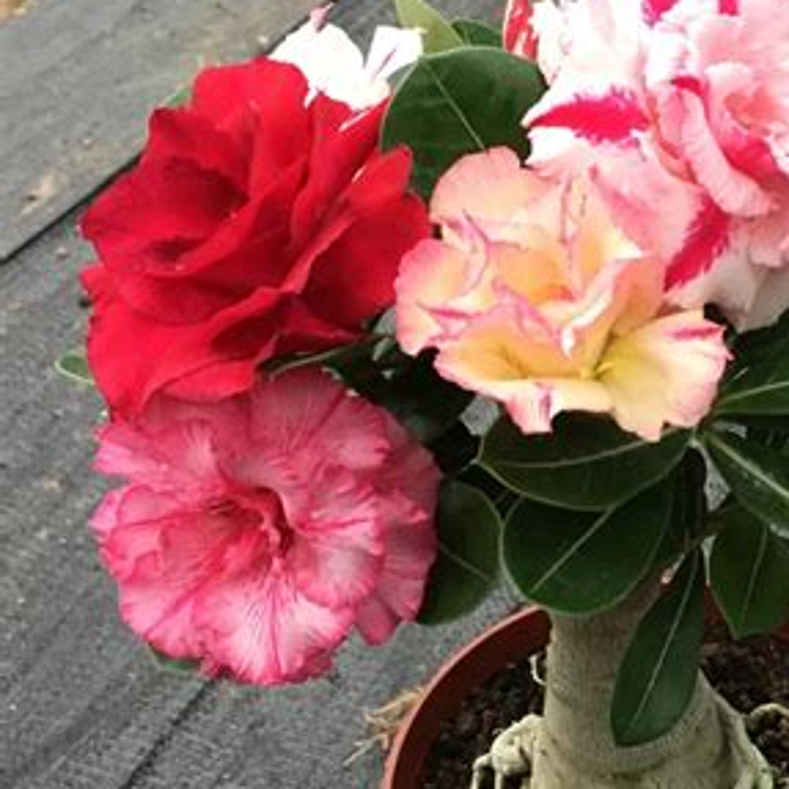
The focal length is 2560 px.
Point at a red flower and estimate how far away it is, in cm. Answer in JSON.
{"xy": [243, 237], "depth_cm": 50.6}
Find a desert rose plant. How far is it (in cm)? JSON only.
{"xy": [578, 372], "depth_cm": 50.3}
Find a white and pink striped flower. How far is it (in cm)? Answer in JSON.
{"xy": [718, 127], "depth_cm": 49.6}
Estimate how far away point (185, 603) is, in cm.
53.3
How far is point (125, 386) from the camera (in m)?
0.51
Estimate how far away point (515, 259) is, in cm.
50.4
